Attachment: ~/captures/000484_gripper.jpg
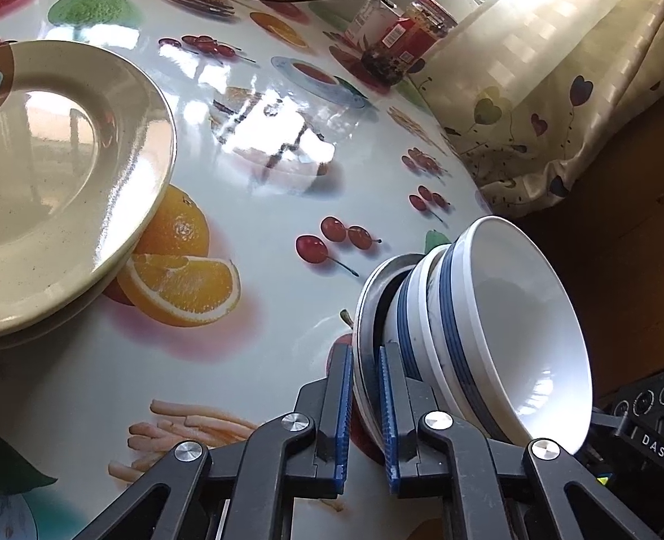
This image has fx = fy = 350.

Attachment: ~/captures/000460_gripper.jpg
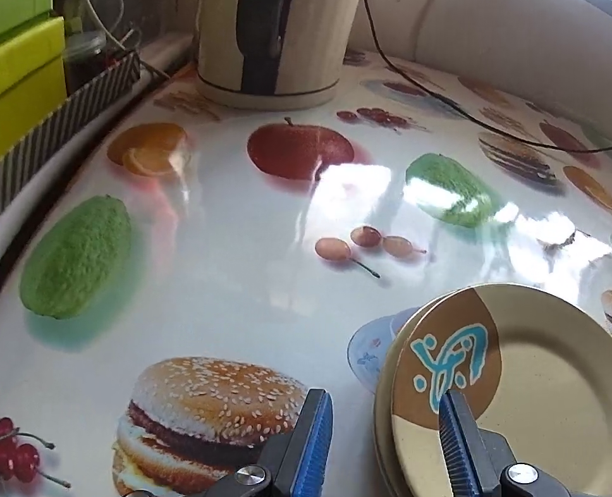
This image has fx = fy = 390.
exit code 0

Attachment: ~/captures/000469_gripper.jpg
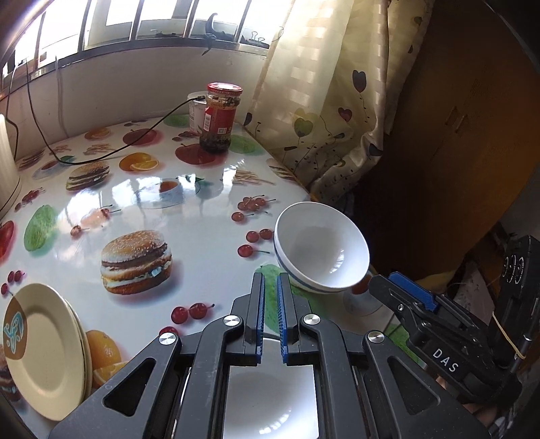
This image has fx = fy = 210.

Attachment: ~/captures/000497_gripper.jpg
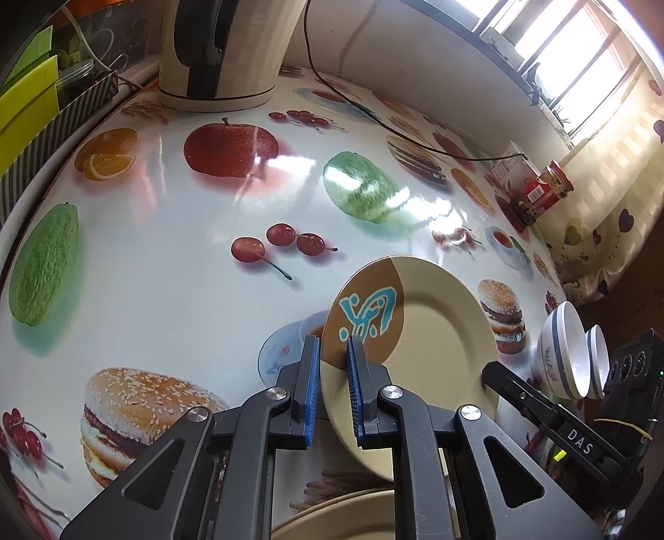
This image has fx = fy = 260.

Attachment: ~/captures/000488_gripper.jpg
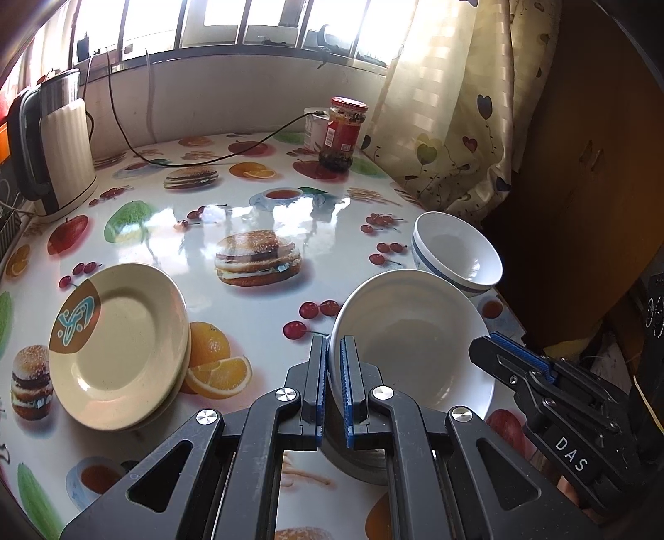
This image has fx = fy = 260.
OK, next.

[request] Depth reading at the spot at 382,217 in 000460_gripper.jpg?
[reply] 25.4 centimetres.
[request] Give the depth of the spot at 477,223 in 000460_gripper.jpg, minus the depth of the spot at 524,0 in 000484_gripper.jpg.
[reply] -13.8 centimetres.
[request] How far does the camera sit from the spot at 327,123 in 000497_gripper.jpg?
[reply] 25.2 centimetres.
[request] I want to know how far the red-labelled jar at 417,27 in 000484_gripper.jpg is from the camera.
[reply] 35.0 centimetres.
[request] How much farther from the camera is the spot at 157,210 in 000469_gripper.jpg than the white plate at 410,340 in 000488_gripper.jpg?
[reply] 10.5 centimetres.
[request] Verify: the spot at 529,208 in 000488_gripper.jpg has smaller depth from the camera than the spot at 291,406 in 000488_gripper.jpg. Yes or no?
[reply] No.
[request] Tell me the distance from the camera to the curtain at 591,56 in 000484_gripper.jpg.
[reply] 42.1 centimetres.
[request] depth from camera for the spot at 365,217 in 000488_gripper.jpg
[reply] 36.2 centimetres.
